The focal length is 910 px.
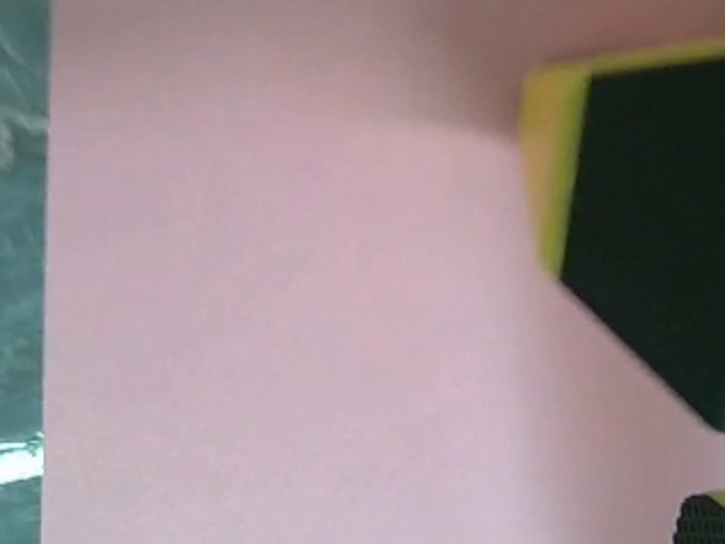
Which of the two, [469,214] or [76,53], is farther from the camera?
[469,214]

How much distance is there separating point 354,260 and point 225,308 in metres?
0.03

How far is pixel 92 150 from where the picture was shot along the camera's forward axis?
0.15 meters

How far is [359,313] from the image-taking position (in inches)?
7.32

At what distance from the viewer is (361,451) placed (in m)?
0.20

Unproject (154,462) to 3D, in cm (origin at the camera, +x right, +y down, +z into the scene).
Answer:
(-3.9, 3.6, 17.1)

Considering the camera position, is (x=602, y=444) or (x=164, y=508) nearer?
(x=164, y=508)

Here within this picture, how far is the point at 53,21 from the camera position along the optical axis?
0.463 feet

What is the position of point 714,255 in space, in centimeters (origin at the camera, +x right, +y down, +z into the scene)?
(4.9, -0.2, 13.0)

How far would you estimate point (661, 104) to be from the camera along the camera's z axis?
0.423ft

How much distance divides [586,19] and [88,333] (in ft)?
0.41

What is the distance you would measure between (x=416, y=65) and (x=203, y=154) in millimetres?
48

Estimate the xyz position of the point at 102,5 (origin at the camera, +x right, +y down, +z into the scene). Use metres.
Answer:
(-0.043, -0.044, 0.144)

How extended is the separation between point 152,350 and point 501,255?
8.0 centimetres

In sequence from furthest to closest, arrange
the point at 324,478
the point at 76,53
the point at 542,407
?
the point at 542,407, the point at 324,478, the point at 76,53

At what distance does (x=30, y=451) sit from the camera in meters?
0.16

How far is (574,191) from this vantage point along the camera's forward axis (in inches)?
5.74

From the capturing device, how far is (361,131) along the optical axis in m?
0.17

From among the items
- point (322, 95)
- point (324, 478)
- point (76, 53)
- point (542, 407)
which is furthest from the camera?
point (542, 407)

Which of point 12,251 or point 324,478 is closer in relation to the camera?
point 12,251

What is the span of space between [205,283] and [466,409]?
72mm

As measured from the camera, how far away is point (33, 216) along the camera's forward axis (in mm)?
148

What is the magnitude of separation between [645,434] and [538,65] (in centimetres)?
10.3
